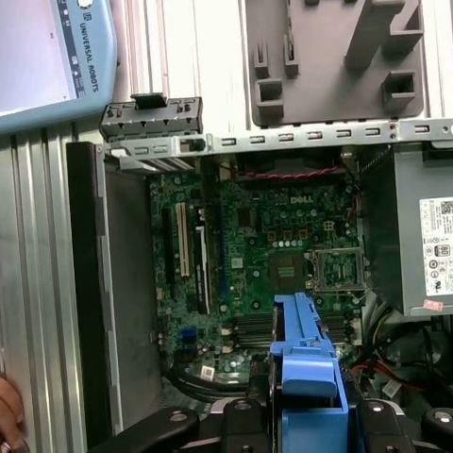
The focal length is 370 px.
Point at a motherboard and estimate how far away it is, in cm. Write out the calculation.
Pixel: (236, 244)
Edges: (155, 276), (363, 265)
Size in the image = √((363 - 155)² + (276 - 265)²) = 208 px
True size ≈ 24.5 cm
Depth = focal length × true size / size in the image = 370 × 24.5 / 208 = 43.6 cm
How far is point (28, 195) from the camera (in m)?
0.466
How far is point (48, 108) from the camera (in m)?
0.432
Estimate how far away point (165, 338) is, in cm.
44.3
